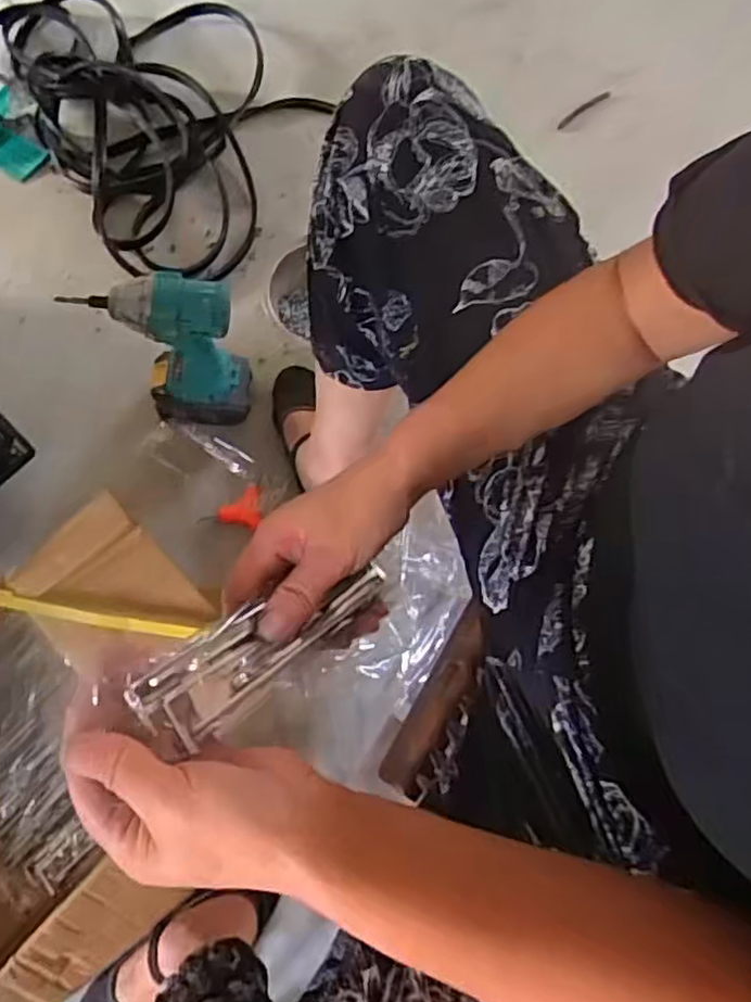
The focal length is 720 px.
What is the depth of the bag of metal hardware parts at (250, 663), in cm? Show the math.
Opposite edges: (157, 749), (375, 566)
True span ~ 15.4 cm
Span in pixels = sqrt((375 - 157)**2 + (749 - 566)**2) = 285 px
Distance = focal length * true span / span in pixels = 720 * 15.4 / 285 = 38.9 cm
